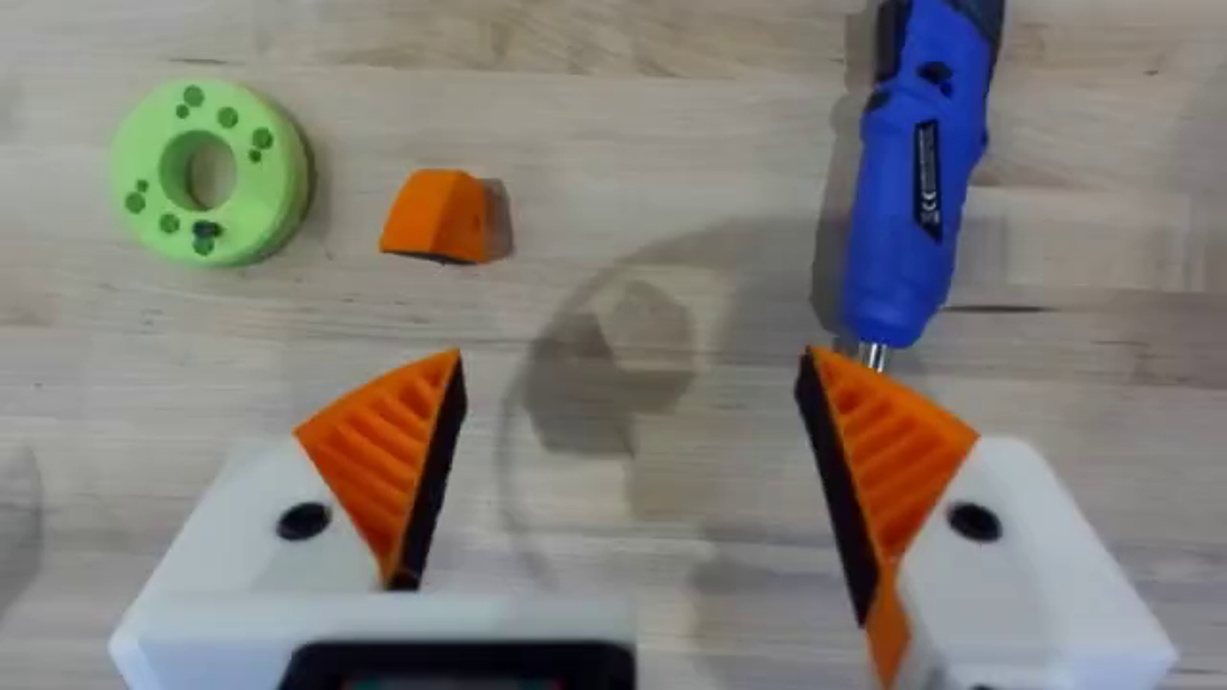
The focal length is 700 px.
How far should the jaws open to grab the green disc (cm)? Tell me briefly.

To grasp the green disc, the gripper must open about 9 cm.

Need depth of the blue screwdriver from the camera. Answer in cm. Tell me briefly.

Relative to the camera, the blue screwdriver sits at a depth of 30 cm.

